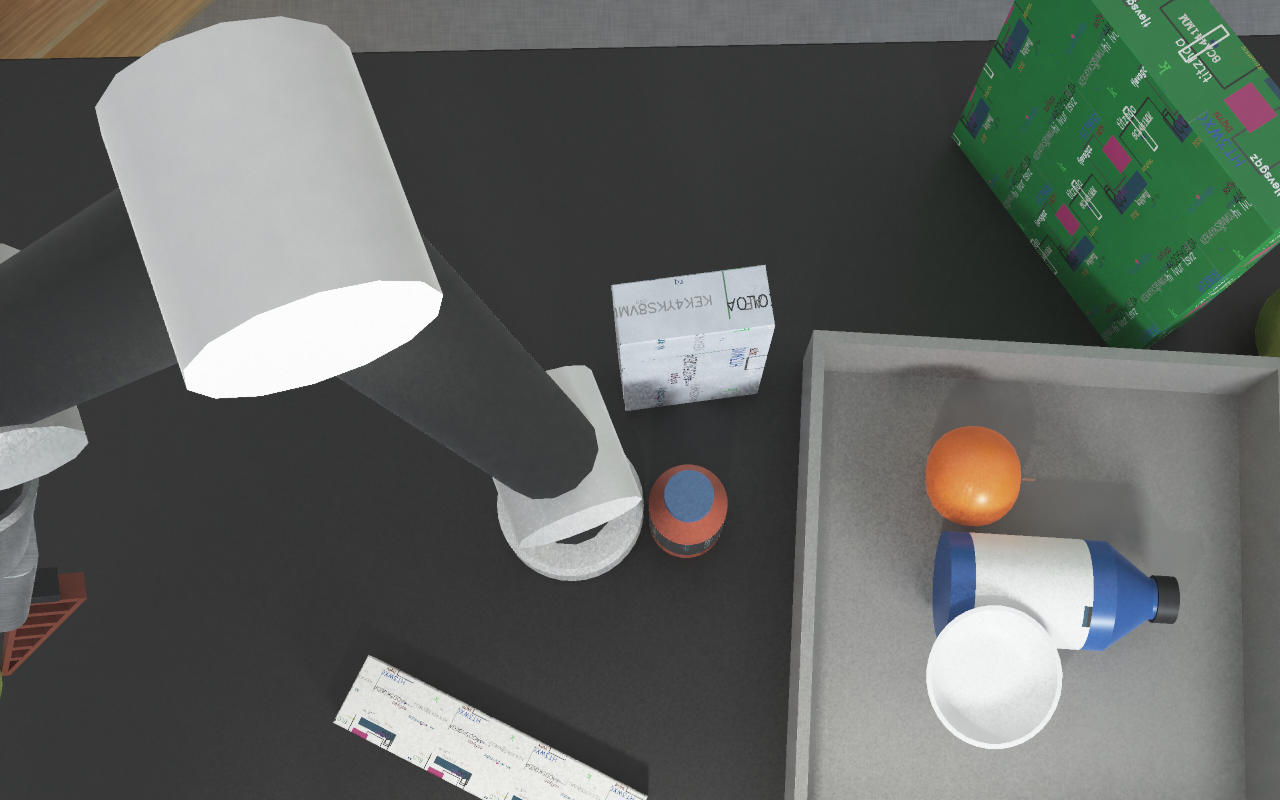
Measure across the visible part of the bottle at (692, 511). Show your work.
Real span ≈ 4.7 cm
Opposite edges: (649, 511), (726, 511)
Span in the image = 726 - 649 = 77 px
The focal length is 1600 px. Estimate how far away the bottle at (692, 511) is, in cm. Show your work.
Distance from the camera = focal length * real span / span in the image = 1600 * 4.7 / 77 = 97.7 cm
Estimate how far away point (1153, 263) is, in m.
0.958
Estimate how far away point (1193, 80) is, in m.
0.837
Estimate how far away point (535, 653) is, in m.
1.047
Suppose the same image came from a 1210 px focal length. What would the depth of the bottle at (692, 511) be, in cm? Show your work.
Distance from the camera = focal length * real span / span in the image = 1210 * 4.7 / 77 = 73.9 cm
